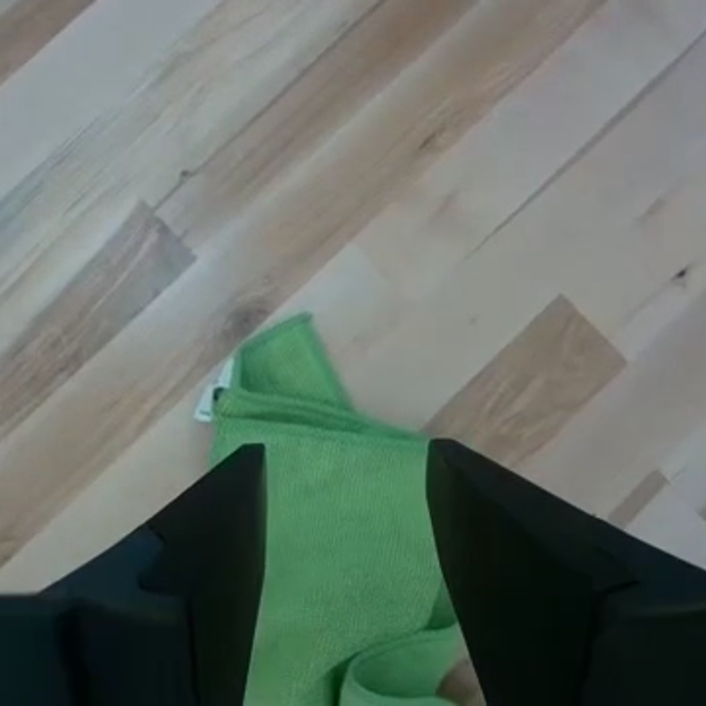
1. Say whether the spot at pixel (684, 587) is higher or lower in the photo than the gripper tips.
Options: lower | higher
lower
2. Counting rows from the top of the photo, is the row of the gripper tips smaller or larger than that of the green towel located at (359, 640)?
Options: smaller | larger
smaller
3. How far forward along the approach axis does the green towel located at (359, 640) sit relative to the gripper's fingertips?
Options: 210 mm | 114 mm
114 mm
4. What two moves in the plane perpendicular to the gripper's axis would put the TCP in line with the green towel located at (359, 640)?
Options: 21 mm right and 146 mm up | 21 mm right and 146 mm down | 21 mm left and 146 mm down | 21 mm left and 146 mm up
21 mm right and 146 mm down
